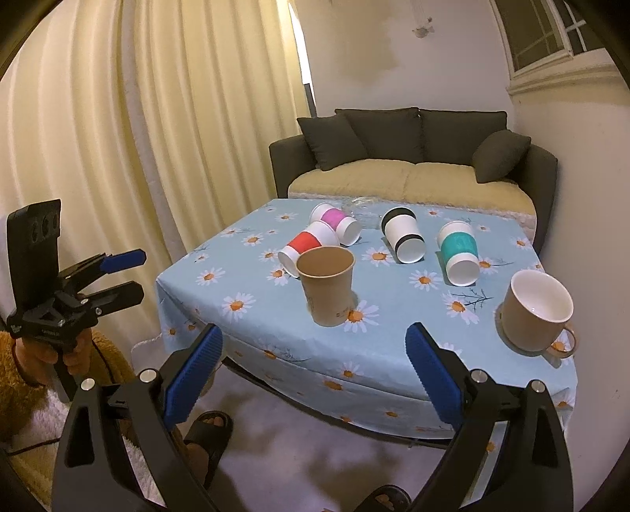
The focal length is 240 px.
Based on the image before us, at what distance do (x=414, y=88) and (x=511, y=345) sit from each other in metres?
1.54

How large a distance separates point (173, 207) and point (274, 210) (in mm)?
508

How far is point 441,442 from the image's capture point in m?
0.40

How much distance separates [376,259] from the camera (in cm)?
42.3

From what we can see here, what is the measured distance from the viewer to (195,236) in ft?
3.50

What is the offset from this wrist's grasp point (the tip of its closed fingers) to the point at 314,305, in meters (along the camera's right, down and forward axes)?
(0.002, 0.017, 0.163)

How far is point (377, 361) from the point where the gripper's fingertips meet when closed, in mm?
164

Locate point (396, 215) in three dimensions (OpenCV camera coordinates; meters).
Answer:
(0.154, -0.085, 0.418)

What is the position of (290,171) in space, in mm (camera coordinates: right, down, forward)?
(-105, -447, 1142)

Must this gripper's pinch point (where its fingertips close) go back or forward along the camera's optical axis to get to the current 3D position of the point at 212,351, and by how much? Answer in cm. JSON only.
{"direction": "back", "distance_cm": 3.1}

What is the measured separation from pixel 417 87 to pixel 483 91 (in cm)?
43.7

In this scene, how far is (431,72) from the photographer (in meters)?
1.00

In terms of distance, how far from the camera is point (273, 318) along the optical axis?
33.6 centimetres

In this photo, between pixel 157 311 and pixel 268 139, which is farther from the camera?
pixel 268 139

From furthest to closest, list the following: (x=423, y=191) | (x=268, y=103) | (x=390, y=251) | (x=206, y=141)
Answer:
(x=268, y=103) → (x=206, y=141) → (x=423, y=191) → (x=390, y=251)

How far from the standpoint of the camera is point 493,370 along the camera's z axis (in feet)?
0.64

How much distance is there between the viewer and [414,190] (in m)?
0.87

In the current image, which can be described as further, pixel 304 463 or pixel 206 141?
pixel 206 141

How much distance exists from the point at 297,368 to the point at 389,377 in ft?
0.45

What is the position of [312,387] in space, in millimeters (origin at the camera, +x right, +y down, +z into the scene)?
(1, 199, 346)

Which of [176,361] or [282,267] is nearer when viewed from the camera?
[176,361]

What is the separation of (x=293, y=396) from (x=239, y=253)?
326mm

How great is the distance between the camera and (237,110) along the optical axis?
108.2 centimetres

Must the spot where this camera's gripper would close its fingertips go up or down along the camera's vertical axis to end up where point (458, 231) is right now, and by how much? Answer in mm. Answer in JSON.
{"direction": "up", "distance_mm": 84}

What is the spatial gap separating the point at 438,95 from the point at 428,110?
0.16 m

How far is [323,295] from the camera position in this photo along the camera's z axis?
0.27m

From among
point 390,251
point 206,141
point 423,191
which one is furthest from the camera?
point 206,141
